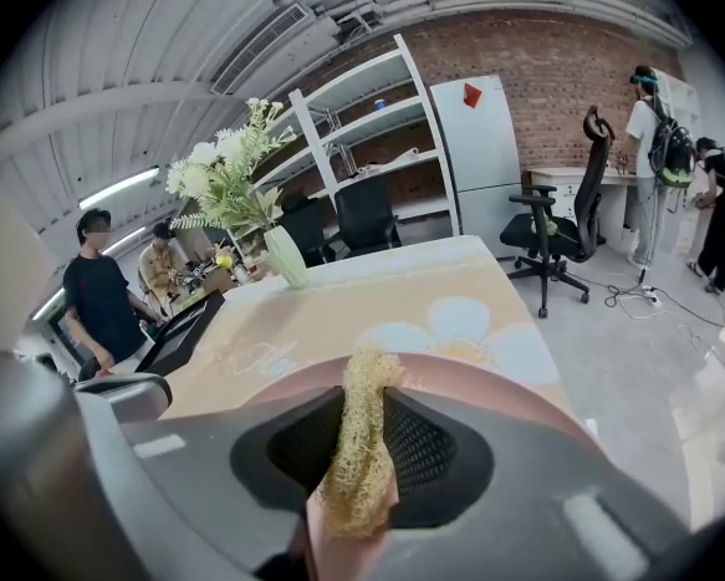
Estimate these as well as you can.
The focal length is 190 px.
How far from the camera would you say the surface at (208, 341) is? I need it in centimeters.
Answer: That's 32.2 centimeters.
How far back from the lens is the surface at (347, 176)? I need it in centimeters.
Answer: The camera is 198.6 centimeters from the surface at (347, 176).
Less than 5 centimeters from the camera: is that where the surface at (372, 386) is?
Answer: No.
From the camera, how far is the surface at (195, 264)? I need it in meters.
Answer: Looks like 3.305 meters.
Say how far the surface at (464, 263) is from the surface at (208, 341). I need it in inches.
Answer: Around 19.5 inches, point to point.
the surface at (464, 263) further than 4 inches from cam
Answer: Yes.
